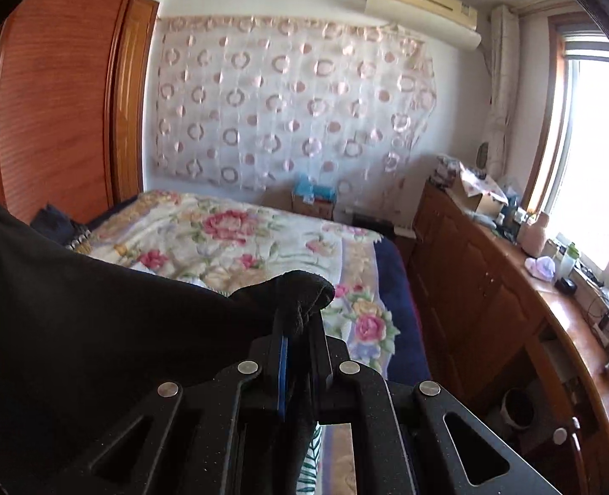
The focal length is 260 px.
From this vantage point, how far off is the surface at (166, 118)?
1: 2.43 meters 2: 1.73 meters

2

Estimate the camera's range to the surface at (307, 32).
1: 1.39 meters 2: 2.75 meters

1

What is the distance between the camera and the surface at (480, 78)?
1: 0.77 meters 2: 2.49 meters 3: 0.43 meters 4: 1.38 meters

4

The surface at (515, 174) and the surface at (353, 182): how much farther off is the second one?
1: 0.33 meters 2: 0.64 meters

2

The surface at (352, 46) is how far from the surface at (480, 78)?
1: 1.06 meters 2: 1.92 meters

1

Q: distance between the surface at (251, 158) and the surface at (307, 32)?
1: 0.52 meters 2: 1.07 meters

2

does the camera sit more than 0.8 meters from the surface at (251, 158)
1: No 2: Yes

2

